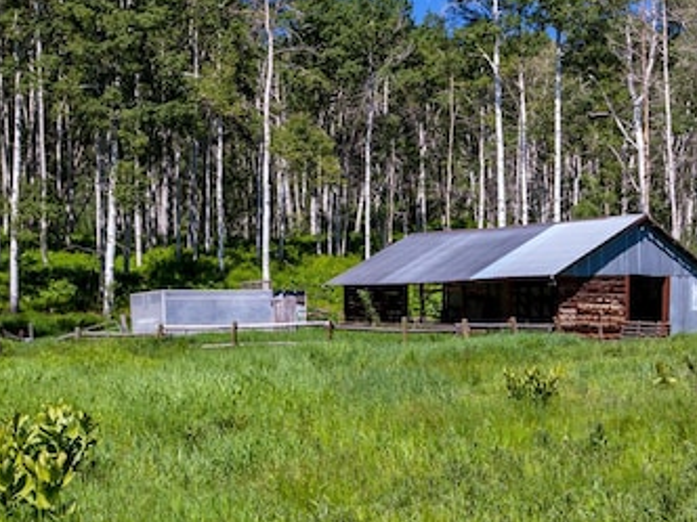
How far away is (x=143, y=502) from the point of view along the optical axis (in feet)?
23.0

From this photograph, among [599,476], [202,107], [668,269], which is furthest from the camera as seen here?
[202,107]

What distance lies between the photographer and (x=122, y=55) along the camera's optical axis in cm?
3819

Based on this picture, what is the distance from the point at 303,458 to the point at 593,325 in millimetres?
21916

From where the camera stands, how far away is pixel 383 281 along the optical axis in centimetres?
3383

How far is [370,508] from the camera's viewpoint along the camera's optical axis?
6.56m

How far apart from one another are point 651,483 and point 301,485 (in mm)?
3246

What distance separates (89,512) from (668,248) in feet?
92.0

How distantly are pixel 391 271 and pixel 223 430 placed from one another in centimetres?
2466

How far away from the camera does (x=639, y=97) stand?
38732 mm

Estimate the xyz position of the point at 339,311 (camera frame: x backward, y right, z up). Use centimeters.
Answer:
(-4104, -41, -265)

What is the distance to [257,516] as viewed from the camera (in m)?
6.40

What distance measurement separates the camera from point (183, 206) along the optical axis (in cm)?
6332

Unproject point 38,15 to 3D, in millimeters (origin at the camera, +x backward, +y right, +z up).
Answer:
(-41502, -14890, 11841)

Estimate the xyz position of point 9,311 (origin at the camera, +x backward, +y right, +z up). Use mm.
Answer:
(-34185, -13827, -2172)

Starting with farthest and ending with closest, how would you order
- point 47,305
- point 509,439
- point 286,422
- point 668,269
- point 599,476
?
point 47,305
point 668,269
point 286,422
point 509,439
point 599,476

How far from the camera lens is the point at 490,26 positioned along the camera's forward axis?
36.1 m

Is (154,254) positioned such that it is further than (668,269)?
Yes

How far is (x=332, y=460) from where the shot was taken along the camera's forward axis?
840 centimetres

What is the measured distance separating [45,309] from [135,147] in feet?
26.9

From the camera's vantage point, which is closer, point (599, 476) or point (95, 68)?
point (599, 476)

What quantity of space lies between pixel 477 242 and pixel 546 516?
2904 centimetres

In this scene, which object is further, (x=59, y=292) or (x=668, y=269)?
(x=59, y=292)
